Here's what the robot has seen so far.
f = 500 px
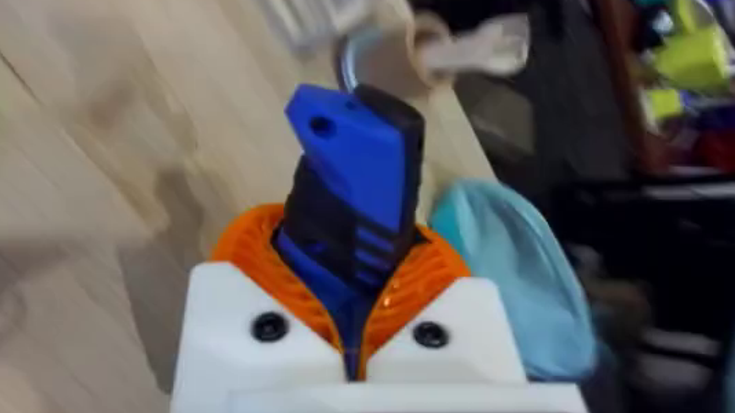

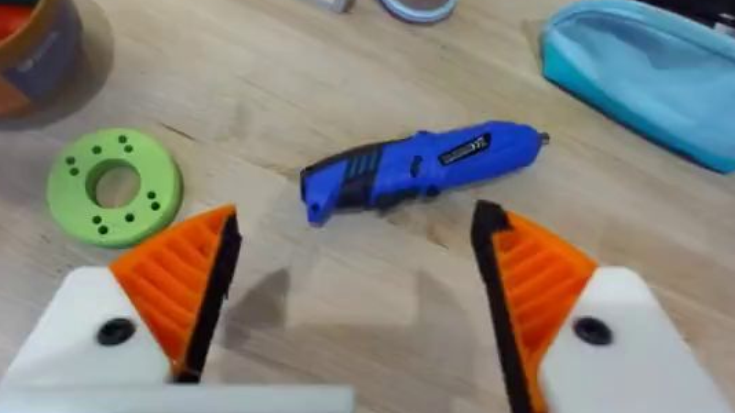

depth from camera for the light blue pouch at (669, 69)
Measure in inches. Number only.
17.1
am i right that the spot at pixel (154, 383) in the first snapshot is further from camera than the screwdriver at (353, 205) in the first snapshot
yes
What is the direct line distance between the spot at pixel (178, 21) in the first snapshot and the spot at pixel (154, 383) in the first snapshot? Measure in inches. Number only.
8.5
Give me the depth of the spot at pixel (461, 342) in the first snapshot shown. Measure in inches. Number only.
5.6
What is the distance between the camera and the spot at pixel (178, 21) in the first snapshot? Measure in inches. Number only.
12.1
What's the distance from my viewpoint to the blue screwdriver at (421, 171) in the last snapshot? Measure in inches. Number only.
15.0
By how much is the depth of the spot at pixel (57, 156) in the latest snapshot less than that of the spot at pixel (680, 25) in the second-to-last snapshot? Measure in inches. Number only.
34.1
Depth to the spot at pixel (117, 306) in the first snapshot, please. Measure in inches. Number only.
10.5
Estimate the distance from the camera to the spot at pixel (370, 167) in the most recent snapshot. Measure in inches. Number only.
14.9
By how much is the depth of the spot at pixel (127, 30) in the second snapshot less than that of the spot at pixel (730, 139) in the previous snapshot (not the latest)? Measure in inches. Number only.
103.7
